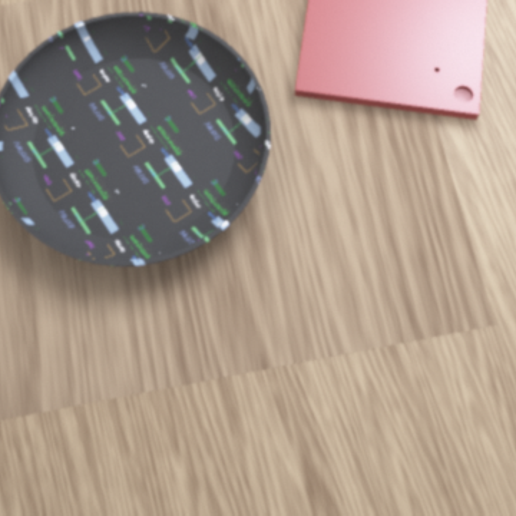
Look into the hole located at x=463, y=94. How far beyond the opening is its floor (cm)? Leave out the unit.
0.4
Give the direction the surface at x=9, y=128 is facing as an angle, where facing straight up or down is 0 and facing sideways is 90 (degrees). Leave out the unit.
44
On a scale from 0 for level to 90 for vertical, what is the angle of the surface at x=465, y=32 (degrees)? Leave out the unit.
0
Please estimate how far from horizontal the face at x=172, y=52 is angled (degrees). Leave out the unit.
31
